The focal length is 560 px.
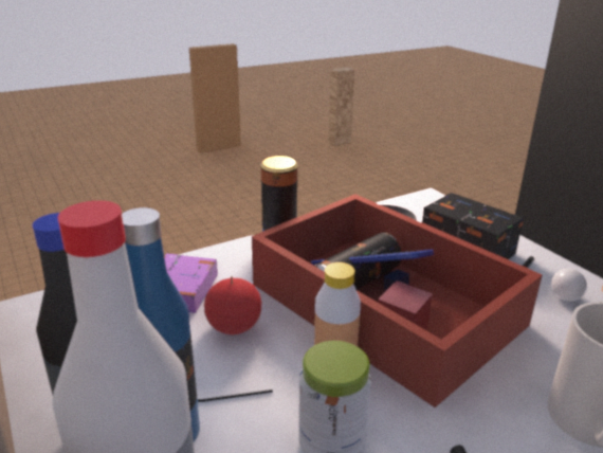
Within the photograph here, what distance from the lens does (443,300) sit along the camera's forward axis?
2.396 ft

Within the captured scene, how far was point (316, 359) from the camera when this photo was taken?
0.49m

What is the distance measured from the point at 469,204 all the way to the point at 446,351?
0.36m

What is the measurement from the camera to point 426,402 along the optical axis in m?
0.58

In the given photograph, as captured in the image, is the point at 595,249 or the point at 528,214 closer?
the point at 595,249

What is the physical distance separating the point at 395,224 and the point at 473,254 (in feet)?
0.41

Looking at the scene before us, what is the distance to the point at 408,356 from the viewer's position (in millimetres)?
574

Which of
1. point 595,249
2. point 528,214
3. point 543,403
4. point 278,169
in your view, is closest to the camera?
point 543,403

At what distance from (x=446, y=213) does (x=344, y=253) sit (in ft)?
0.63

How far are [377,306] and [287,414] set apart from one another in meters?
0.14

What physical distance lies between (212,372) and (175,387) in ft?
0.96

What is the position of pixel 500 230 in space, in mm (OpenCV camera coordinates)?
(279, 5, 777)

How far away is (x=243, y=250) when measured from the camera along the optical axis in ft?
2.77

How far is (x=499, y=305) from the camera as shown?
60.0 centimetres

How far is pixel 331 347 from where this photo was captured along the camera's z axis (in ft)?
1.64

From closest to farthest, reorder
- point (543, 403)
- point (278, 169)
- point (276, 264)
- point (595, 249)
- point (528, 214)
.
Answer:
1. point (543, 403)
2. point (276, 264)
3. point (278, 169)
4. point (595, 249)
5. point (528, 214)

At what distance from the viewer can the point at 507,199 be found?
279.1cm

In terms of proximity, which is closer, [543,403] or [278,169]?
[543,403]

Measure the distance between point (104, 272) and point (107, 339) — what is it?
0.04 m

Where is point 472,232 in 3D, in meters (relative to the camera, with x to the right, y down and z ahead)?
(0.244, 0.008, 0.793)

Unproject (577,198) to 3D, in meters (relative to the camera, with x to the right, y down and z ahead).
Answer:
(0.551, -0.056, 1.104)

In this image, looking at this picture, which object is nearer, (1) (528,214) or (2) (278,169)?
(2) (278,169)

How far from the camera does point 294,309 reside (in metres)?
0.71
